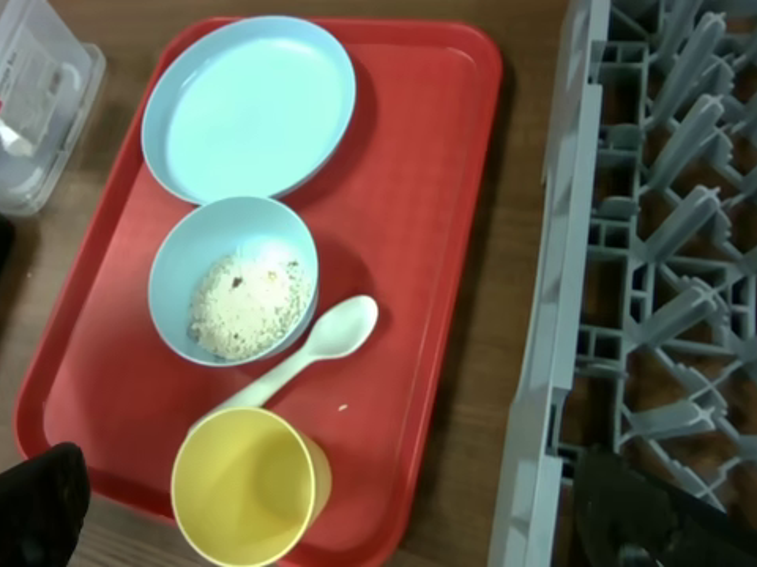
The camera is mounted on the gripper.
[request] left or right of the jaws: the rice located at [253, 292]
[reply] Should be left.
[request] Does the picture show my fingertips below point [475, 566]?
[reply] No.
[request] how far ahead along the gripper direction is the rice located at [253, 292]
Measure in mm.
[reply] Looks like 256 mm.
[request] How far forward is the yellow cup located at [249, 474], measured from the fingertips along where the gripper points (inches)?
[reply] 6.7 in in the pointing direction.
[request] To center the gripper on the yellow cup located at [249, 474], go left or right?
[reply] Left.
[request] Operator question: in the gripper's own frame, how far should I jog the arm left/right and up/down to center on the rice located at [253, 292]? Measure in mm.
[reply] You'd move 57 mm left and 86 mm down.
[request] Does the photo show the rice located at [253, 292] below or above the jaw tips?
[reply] The rice located at [253, 292] appears above the jaw tips in the photo.
